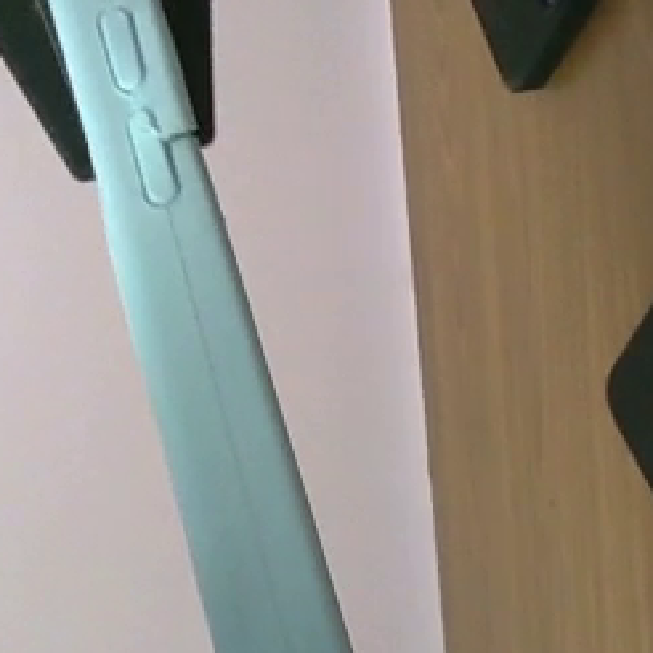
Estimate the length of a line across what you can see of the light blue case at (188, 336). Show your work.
Real size ≈ 1.1 cm
Opposite edges: (140, 351), (249, 318)
Size in the image = √((249 − 140)² + (351 − 318)²) = 114 px
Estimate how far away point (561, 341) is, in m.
0.435
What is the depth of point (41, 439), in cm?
54.6
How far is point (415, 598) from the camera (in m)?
0.645
